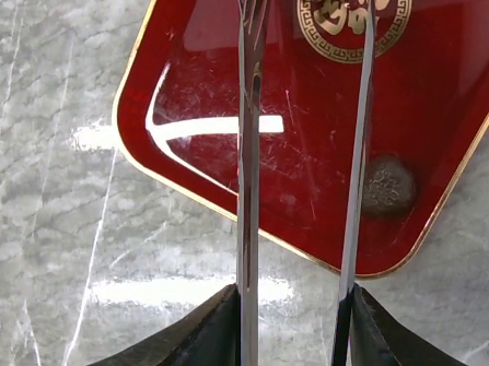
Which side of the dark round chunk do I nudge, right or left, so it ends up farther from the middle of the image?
left
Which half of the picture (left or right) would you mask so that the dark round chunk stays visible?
left
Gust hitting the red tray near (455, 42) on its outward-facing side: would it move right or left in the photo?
left
